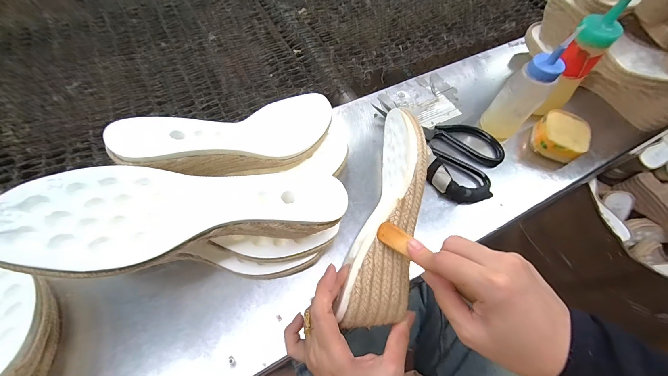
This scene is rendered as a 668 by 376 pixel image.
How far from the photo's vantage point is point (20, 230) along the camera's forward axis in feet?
0.57

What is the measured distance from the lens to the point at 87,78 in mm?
472

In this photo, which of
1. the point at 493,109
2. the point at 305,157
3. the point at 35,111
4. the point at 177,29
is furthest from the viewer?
the point at 177,29

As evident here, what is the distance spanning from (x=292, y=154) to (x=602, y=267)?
70.9 centimetres

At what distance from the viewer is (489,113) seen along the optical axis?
39.0cm

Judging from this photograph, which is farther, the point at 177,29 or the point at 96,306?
the point at 177,29

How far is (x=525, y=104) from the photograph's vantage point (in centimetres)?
34.9

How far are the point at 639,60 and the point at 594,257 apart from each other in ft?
1.34

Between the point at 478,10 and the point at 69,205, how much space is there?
0.76m

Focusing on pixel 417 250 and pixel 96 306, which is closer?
pixel 417 250

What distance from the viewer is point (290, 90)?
1.553 feet

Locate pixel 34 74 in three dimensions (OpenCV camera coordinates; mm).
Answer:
(-493, -188, 466)

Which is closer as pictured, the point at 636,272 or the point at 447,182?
the point at 447,182

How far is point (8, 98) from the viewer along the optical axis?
43.9 centimetres

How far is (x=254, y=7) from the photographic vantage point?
0.57 metres

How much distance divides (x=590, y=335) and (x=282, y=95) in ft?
1.49

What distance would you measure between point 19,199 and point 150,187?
0.231 ft

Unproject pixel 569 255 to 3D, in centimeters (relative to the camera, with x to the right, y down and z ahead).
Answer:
(55.0, 15.7, 66.2)

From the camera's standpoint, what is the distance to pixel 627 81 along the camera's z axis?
1.280 feet

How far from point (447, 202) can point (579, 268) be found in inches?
21.25

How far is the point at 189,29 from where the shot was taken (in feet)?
1.77

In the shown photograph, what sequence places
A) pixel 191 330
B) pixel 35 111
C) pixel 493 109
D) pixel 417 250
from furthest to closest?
pixel 35 111
pixel 493 109
pixel 191 330
pixel 417 250

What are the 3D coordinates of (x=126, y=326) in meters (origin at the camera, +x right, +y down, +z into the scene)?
(-0.206, 0.137, 0.281)
